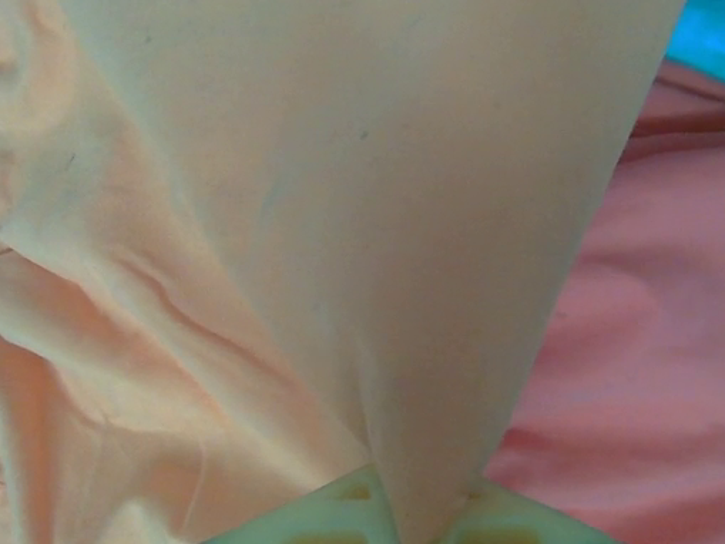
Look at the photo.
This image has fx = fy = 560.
How far from the camera would you say the spot at pixel 419,540 is (mm)?
Answer: 66
Which object lies further away from the lens, the spot at pixel 29,457 or the spot at pixel 715,61?
Answer: spot at pixel 715,61
What distance is there between the spot at pixel 419,540 and the spot at pixel 353,541 (mm)?
Answer: 9
What is the Euclidean distance between the spot at pixel 29,457 and the spot at pixel 715,61 (mm)?
Answer: 375
Find which of the spot at pixel 611,298 and the spot at pixel 353,541 lies farther from the camera.
Answer: spot at pixel 611,298
